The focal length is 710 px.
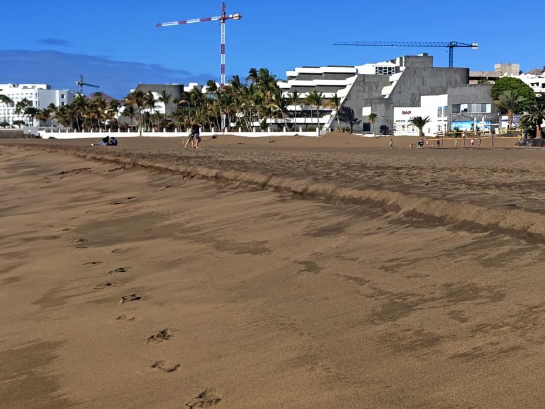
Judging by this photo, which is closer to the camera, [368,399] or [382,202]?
[368,399]

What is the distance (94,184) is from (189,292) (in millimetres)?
12069

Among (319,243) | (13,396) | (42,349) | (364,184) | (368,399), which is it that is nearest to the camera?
(368,399)

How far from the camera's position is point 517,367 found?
13.0 feet

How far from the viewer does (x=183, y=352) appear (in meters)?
4.99

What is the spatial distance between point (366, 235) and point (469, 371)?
413 cm

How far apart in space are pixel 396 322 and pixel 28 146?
60459 millimetres

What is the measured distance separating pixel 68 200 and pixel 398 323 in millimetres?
11300

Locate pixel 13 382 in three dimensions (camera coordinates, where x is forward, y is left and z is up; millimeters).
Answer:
(4754, 1676, -1156)

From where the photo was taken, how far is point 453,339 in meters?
4.52

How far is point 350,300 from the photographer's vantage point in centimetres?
567

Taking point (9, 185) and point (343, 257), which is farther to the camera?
point (9, 185)

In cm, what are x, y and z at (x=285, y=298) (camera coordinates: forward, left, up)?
(600, -12, -79)

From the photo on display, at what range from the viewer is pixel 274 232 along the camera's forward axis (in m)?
8.92

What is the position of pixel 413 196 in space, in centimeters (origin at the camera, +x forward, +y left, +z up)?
(981, -199, 11)

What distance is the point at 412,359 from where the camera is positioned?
4.30 metres

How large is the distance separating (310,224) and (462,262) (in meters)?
3.02

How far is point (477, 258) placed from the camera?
6386 mm

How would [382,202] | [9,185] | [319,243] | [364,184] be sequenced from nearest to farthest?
1. [319,243]
2. [382,202]
3. [364,184]
4. [9,185]

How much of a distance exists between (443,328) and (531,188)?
8.59 meters

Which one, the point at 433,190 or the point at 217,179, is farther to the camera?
the point at 217,179

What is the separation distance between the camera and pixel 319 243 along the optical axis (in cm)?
792

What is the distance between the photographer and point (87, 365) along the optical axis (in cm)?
491
